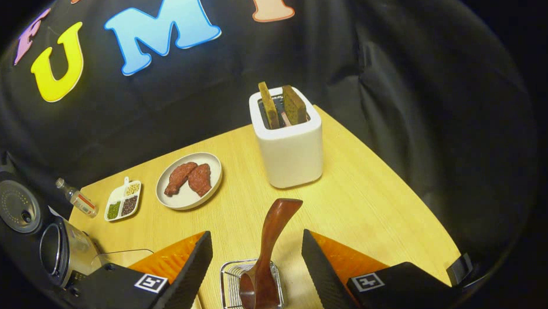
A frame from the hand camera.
<question>I'd like the distance from the camera to the point at column 330, row 67.</question>
<answer>The camera sees the point at column 330, row 67 at a depth of 67.4 cm.</answer>
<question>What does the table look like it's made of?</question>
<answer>It looks like it's made of light-coloured wood.</answer>
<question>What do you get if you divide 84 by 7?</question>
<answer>Dividing 84 by 7 gives 12.</answer>
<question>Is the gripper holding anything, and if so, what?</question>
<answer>It doesn't appear to be holding anything.</answer>
<question>What distance is there between the pale wooden table at column 361, row 205 and the point at column 132, row 154?</question>
<answer>A string stretched from the pale wooden table at column 361, row 205 to the point at column 132, row 154 would measure 78.0 cm.</answer>
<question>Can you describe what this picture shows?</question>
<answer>A gripper's two jaws reach over a light wooden table that has a plate of meat-like pieces, a small divided dish, a white container and a brown spoon-like utensil on it, with a black cloth and colourful letters behind.</answer>
<question>What's the straight distance from the point at column 374, row 192 over to the point at column 330, row 67?</question>
<answer>The estimated distance from the point at column 330, row 67 to the point at column 374, row 192 is 59.0 cm.</answer>
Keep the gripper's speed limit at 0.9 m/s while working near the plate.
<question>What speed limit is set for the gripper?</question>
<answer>0.9 m/s</answer>
<question>How much deeper does the point at column 209, row 84 sit in the image than the pale wooden table at column 361, row 205?</question>
<answer>The extra depth of the point at column 209, row 84 over the pale wooden table at column 361, row 205 is 23.7 cm.</answer>
